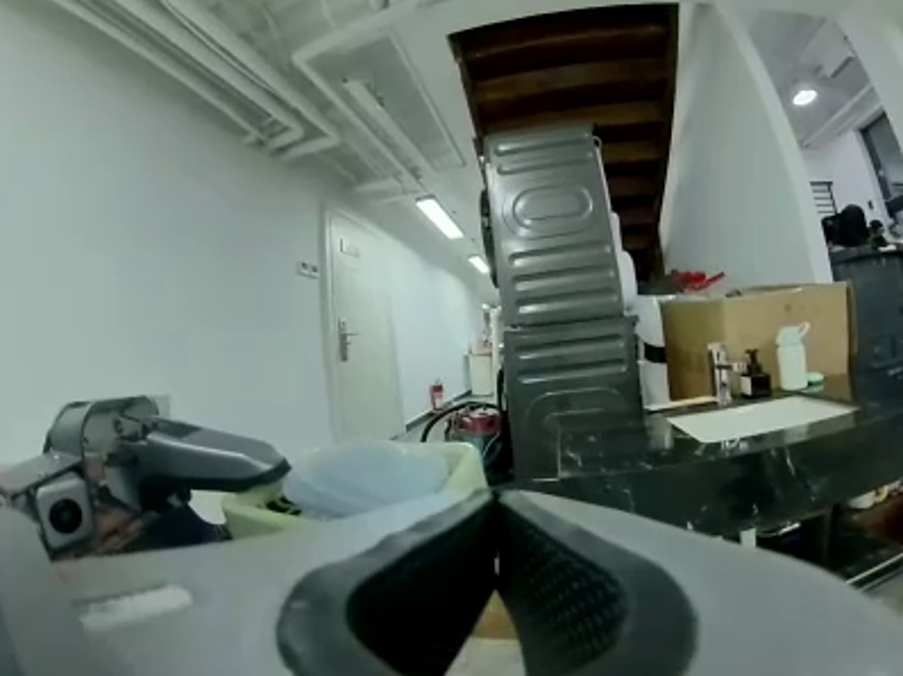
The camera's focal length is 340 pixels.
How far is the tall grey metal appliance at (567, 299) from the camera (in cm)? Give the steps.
Physical span ≈ 47.3 cm
Endpoints: (503, 307), (622, 293)
Apparent span = sqrt((622 - 503)^2 + (307 - 293)^2) = 120 px
Distance = focal length * physical span / apparent span = 340 * 47.3 / 120 = 134.0 cm
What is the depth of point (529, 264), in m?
1.349
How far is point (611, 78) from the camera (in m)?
1.750
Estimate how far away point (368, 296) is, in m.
3.166
